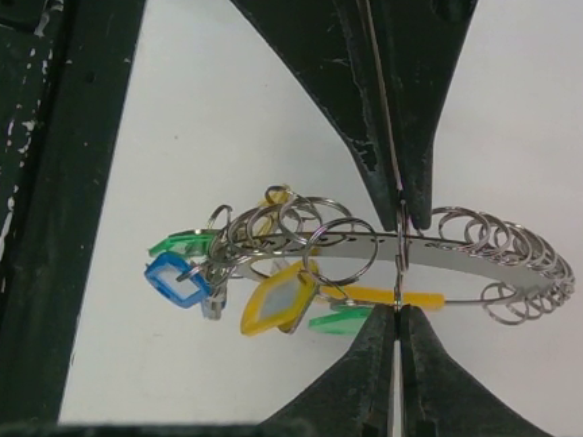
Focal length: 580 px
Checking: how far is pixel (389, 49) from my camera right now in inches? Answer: Around 4.2 inches
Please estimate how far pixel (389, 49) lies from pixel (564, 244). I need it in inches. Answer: Around 17.3 inches
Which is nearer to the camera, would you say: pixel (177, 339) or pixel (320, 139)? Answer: Pixel (177, 339)
